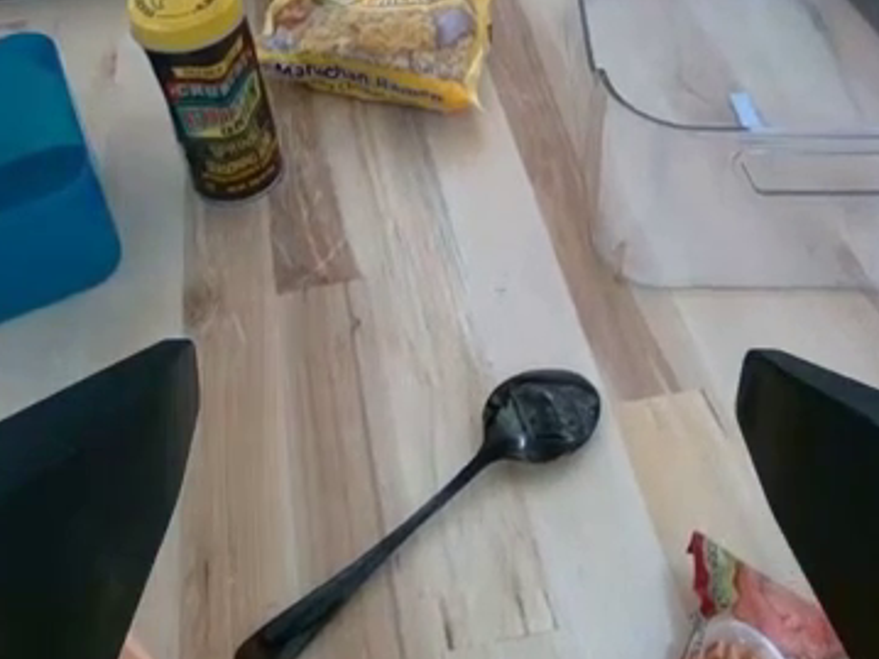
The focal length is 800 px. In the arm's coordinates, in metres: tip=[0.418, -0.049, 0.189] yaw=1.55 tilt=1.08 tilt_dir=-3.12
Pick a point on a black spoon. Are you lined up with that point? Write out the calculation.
Black spoon: pixel (446, 498)
Where the gripper would land if lowered vertically: below the image
Offset right in the image ≈ -0.006 m
Offset up in the image ≈ 0.068 m
Image right, in the arm's axes = (cos(yaw), sin(yaw)) = (cos(1.55), sin(1.55)) = (0.021, 1.000)
Image up, in the arm's axes = (-sin(yaw), cos(yaw)) = (-1.000, 0.021)
Move = offset right * image right + offset up * image up = -0.006 * (0.021, 1.000) + 0.068 * (-1.000, 0.021) = (-0.068, -0.005) m
Target = tip + move = (0.418, -0.049) + (-0.068, -0.005) = (0.350, -0.054) m
Length of the move = sqrt((-0.068)^2 + (-0.005)^2) = 0.068 m
Lined up (within 0.02 m)? 0.068 >= 0.02, so no
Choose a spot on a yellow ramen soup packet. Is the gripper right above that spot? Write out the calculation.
Yellow ramen soup packet: pixel (375, 15)
Where the gripper would land if lowered vertically: below the image
Offset right in the image ≈ -0.035 m
Offset up in the image ≈ 0.319 m
Image right, in the arm's axes = (cos(yaw), sin(yaw)) = (cos(1.55), sin(1.55)) = (0.021, 1.000)
Image up, in the arm's axes = (-sin(yaw), cos(yaw)) = (-1.000, 0.021)
Move = offset right * image right + offset up * image up = -0.035 * (0.021, 1.000) + 0.319 * (-1.000, 0.021) = (-0.320, -0.028) m
Target = tip + move = (0.418, -0.049) + (-0.320, -0.028) = (0.098, -0.077) m
Length of the move = sqrt((-0.320)^2 + (-0.028)^2) = 0.321 m
Lined up (within 0.02 m)? 0.321 >= 0.02, so no
